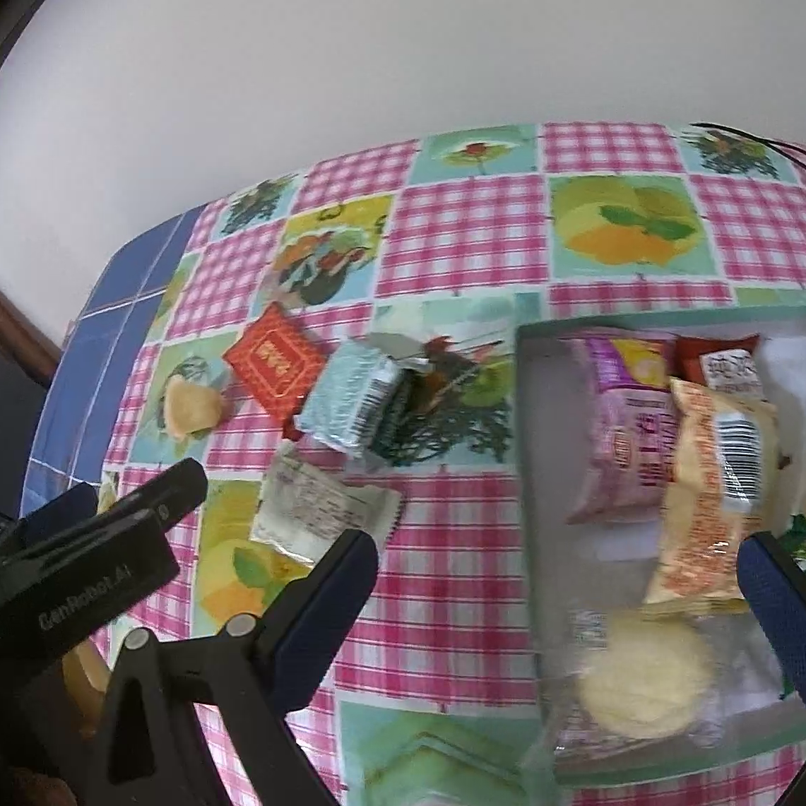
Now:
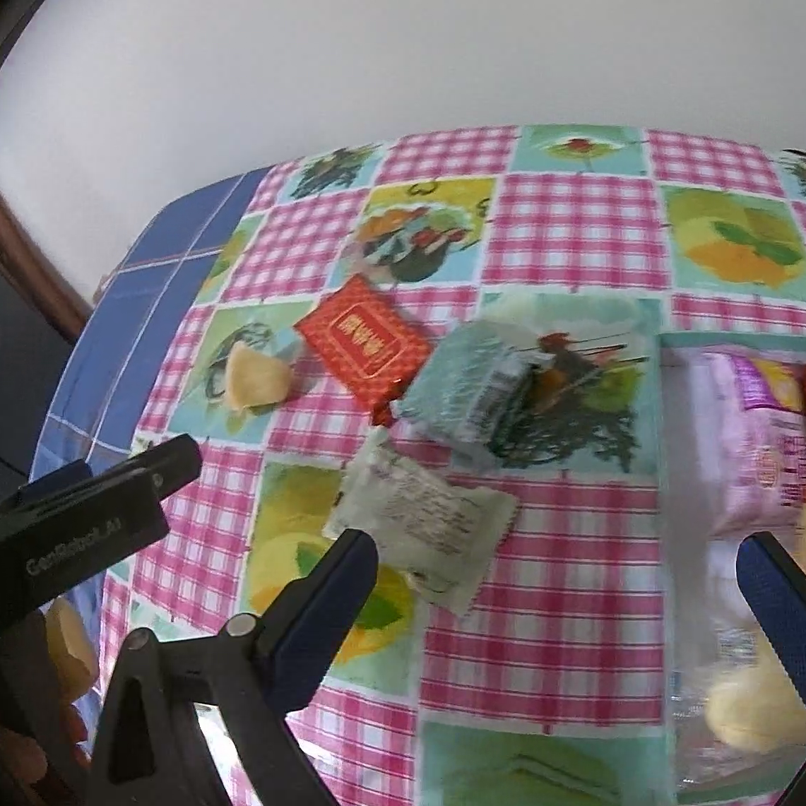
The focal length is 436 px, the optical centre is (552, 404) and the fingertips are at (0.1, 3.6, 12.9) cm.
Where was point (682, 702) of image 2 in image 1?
[546, 683]
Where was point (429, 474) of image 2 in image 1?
[327, 477]
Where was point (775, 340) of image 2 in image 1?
[659, 317]
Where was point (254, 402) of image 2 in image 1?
[192, 428]
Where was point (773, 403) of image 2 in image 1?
[631, 382]
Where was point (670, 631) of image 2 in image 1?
[530, 614]
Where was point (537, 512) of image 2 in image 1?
[422, 505]
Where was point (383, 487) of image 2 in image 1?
[289, 492]
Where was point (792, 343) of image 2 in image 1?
[678, 319]
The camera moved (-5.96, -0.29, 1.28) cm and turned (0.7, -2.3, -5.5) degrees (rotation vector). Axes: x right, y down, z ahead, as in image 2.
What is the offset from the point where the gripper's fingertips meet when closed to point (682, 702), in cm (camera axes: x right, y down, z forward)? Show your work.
In image 1: (546, 683)
Lens distortion: too large to triangulate
Depth: about 14.1 cm
Right of the camera: about 5.3 cm
Down from the camera: about 12.1 cm
From the fingertips = (right, down, depth) - fingertips = (5.3, 12.1, 14.1) - (0.1, 3.6, 12.9) = (5.2, 8.5, 1.2) cm
Between the fingers? no
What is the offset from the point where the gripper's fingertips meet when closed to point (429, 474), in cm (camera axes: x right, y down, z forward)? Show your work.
In image 1: (327, 477)
Lens distortion: too large to triangulate
Depth: about 20.4 cm
Right of the camera: about -6.0 cm
Down from the camera: about 3.4 cm
From the fingertips = (right, down, depth) - fingertips = (-6.0, 3.4, 20.4) - (0.1, 3.6, 12.9) = (-6.1, -0.2, 7.5) cm
Between the fingers? no
